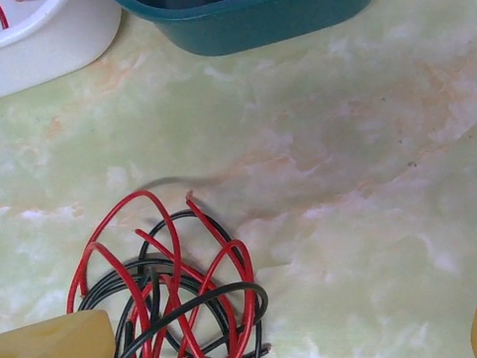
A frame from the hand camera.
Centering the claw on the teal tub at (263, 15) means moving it 1.3 centimeters left and 6.3 centimeters up.
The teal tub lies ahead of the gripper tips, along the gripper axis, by 14.1 centimeters.
